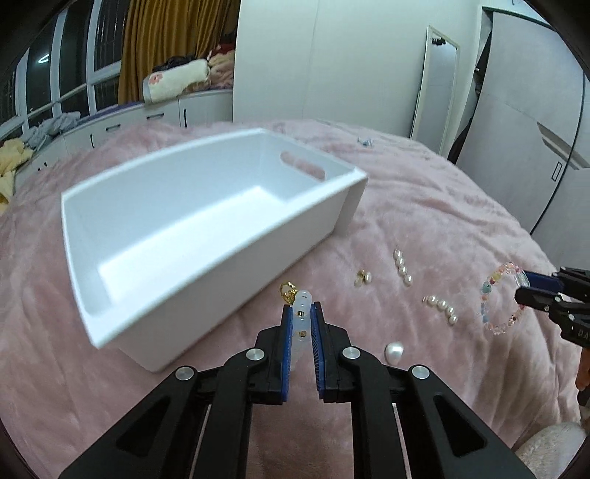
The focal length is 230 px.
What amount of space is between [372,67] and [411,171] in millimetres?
1039

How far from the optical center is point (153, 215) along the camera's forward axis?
23.0 centimetres

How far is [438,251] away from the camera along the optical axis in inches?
11.70

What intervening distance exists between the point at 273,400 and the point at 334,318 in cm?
15.4

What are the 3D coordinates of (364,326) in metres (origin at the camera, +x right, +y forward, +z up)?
(0.067, 0.211, -0.072)

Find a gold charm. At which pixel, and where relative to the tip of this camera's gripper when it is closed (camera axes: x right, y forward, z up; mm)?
[288,289], offset (-5, 6, 13)

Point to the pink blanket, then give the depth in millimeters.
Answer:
(424,206), 380 millimeters

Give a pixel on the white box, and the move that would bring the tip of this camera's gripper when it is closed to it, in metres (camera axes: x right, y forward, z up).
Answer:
(221,295), offset (-0.054, 0.024, 0.005)

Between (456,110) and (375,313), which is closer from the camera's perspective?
(375,313)

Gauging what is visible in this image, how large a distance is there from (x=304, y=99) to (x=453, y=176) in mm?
913

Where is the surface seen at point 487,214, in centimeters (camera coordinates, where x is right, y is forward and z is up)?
(45.1, 39.0, 9.3)

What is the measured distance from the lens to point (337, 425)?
0.142 m

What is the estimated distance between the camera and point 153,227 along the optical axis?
9.33 inches

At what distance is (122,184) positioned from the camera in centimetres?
17.4

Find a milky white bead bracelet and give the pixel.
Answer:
(301, 317)

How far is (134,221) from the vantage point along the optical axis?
0.687 ft

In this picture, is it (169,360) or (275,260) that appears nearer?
(169,360)

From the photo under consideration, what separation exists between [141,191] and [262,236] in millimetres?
170

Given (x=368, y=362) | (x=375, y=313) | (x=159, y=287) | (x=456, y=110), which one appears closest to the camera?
(x=368, y=362)

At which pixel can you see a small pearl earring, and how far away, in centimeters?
(362, 278), 25.2 centimeters

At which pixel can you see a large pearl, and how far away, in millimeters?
[394, 353], 191 millimeters

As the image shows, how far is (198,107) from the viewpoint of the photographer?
3.731ft

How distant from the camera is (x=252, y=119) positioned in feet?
3.426
